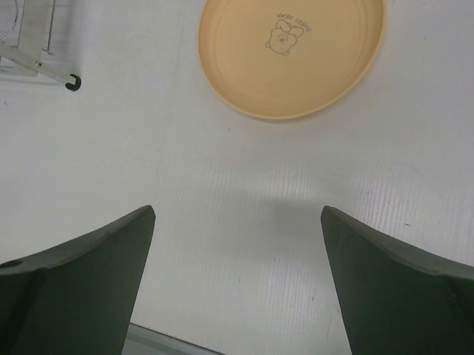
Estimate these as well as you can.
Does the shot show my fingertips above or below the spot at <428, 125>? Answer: Below.
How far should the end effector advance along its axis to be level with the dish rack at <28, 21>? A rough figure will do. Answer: Around 29 cm.
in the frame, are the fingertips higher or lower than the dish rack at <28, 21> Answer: Lower.
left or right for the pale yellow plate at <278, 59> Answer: Right.
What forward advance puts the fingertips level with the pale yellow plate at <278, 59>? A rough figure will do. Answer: Around 23 cm.
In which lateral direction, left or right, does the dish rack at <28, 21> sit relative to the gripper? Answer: Left.
